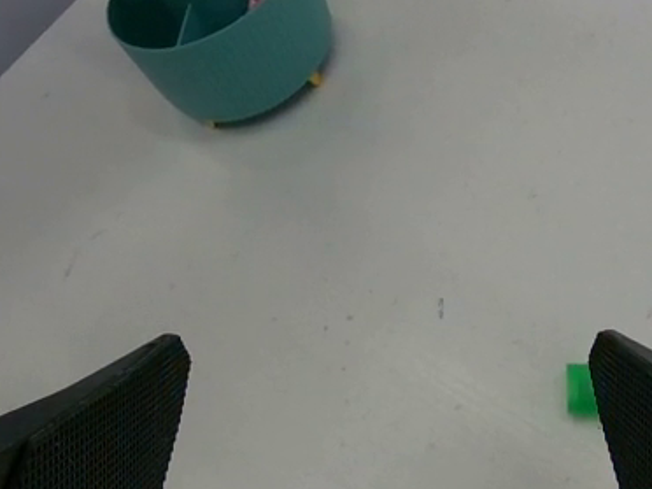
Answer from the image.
**Relative to the camera, is point (2,63) farther off than point (190,263)?
(a) Yes
(b) No**
a

**Which one's nearer, point (554,48) or point (568,354)?
(a) point (554,48)
(b) point (568,354)**
b

**Is point (218,85) nearer to the camera than point (153,121), or the other way round?
(a) point (153,121)
(b) point (218,85)**
b

**From the camera, how far is point (177,219)?
(a) 50.9 centimeters
(b) 89.8 centimeters
(c) 28.9 centimeters
(d) 16.4 centimeters**
a

**How far off is point (2,63) from point (554,48)?
(a) 39.3 centimeters
(b) 56.6 centimeters**
b

**Not the pixel distance, the real one: how far is point (153,121) from point (568,354)?
(a) 38.6 centimeters
(b) 74.0 centimeters
(c) 20.1 centimeters**
a

